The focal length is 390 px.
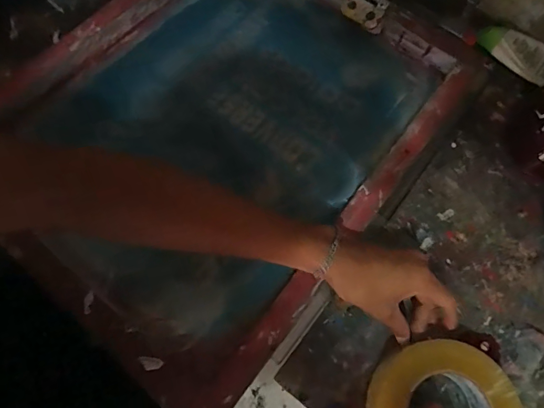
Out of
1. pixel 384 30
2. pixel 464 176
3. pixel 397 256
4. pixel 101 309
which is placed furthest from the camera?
pixel 384 30

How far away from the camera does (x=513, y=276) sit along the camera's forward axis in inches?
17.76

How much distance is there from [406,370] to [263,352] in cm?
13.8

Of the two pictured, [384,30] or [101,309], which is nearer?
[101,309]

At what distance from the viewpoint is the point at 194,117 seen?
528 mm

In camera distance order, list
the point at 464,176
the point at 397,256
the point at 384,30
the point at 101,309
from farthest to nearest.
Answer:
the point at 384,30
the point at 464,176
the point at 101,309
the point at 397,256

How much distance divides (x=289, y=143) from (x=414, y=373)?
0.970ft

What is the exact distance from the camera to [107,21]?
53.3cm

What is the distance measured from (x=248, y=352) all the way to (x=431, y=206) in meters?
0.276

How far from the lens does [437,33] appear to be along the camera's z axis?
0.524 m

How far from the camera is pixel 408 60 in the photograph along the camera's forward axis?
0.552 m

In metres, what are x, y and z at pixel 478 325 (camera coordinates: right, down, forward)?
(0.229, 0.134, 0.435)

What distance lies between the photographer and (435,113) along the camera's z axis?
0.476 meters

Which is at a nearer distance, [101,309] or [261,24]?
[101,309]

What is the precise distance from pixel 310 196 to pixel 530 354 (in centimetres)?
29.2

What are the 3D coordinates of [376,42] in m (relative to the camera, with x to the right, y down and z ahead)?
(0.153, -0.236, 0.556)

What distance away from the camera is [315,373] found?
1.405ft

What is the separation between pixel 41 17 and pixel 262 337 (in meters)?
0.557

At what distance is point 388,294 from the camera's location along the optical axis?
1.210 ft

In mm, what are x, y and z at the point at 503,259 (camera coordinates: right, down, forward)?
(274, 65, 459)

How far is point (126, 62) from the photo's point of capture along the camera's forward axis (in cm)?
55.9

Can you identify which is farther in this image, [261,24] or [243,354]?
[261,24]

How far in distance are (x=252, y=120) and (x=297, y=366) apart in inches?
12.00
